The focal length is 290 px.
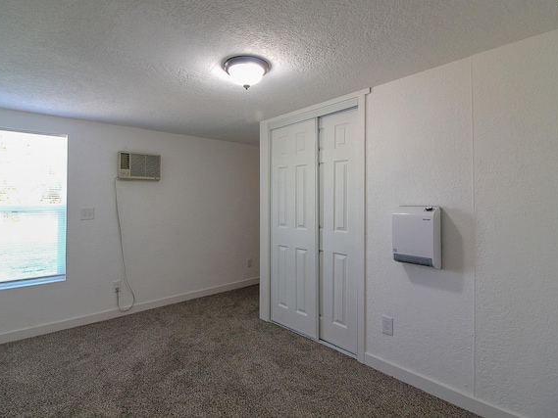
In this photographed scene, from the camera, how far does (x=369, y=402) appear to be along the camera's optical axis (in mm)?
1876

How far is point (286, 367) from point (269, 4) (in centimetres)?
239

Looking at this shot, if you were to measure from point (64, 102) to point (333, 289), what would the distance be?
2906 millimetres

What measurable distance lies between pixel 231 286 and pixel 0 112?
3263 mm

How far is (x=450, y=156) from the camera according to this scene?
1887mm

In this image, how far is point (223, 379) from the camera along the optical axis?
212cm

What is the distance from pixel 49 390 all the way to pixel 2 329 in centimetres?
122

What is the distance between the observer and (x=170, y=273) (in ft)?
12.2

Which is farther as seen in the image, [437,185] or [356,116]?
[356,116]

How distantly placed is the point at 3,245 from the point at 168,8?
9.41 feet

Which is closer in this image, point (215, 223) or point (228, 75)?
point (228, 75)

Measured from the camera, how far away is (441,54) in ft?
5.75

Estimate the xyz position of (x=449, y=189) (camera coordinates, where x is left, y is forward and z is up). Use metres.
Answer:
(-1.11, 1.89, 0.13)

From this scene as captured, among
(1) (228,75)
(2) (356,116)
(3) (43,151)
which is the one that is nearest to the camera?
(1) (228,75)

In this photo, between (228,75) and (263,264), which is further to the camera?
(263,264)

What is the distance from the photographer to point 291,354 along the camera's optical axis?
2.47 meters

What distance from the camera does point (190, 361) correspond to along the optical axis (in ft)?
7.72

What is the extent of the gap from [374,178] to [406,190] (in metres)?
0.26

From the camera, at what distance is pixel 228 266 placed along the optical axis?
4.30m

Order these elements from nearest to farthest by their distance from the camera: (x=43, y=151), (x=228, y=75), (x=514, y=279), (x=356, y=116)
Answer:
(x=514, y=279) → (x=228, y=75) → (x=356, y=116) → (x=43, y=151)

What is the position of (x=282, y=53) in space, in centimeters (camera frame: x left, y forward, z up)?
(-2, 171, 93)

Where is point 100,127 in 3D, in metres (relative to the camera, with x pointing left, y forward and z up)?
(1.99, 3.18, 0.91)

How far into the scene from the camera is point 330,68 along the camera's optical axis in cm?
191
